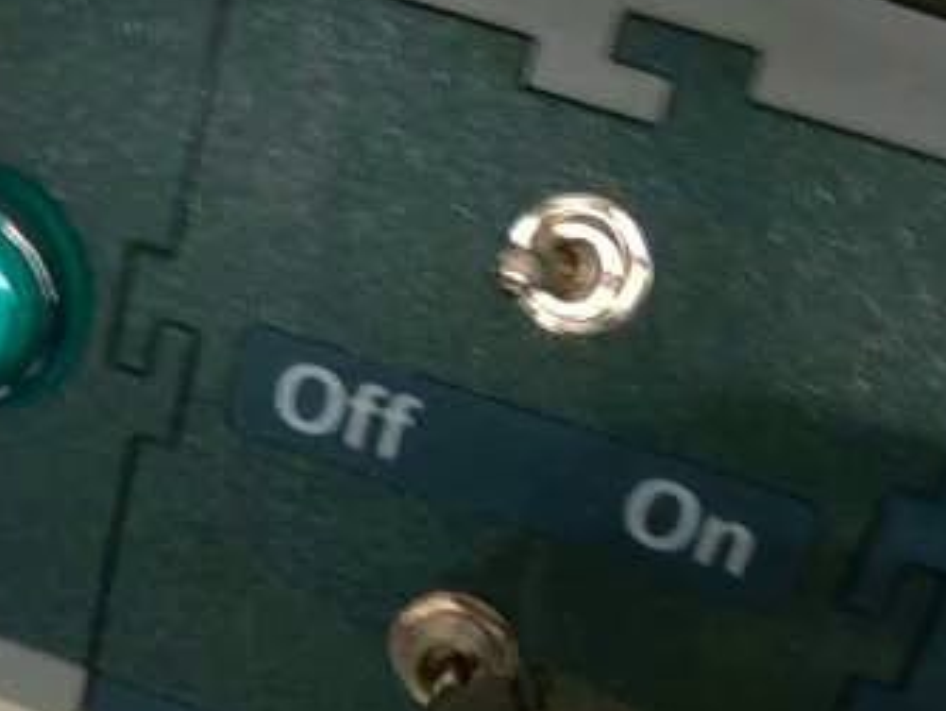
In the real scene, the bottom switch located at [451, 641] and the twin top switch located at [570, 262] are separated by 0.05 m, point to point.
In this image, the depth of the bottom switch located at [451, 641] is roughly 0.16 m.
